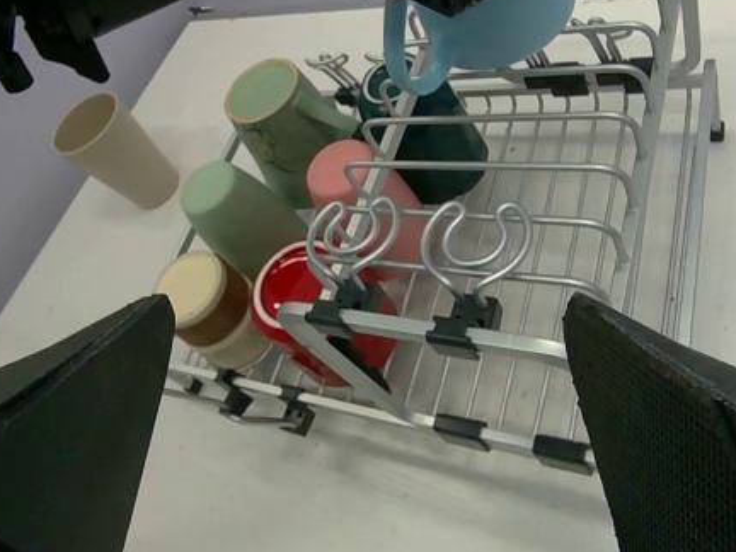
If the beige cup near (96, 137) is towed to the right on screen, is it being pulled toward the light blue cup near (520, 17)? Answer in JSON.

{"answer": "yes"}

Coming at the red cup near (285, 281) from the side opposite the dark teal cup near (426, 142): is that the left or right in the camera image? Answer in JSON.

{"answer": "left"}

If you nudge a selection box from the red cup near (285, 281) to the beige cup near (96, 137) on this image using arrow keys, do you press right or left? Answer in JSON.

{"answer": "left"}

